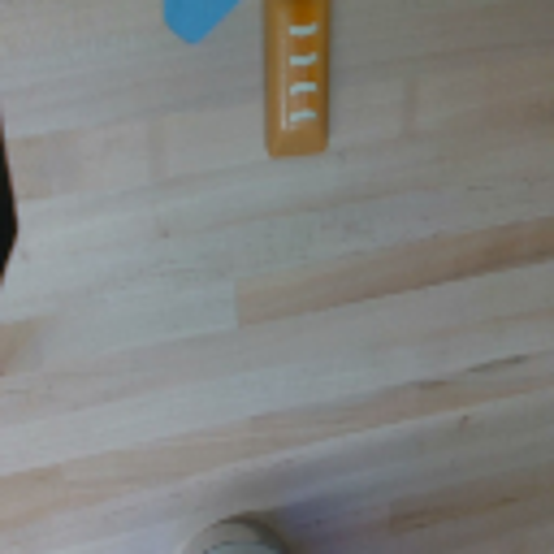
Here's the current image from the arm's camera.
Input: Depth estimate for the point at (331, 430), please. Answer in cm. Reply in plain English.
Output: 53.1 centimetres from the camera.
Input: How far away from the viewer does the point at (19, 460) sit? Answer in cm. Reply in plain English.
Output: Roughly 47.2 centimetres from the viewpoint.
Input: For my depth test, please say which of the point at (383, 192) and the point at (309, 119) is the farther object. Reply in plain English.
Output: The point at (383, 192) is the farther one.
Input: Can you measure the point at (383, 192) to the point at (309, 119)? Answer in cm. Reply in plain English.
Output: Looks like 9.9 centimetres.
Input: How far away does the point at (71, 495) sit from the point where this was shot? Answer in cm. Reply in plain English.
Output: 49.4 centimetres or so.
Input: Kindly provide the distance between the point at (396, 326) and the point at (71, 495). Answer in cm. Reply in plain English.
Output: Around 32.3 centimetres.
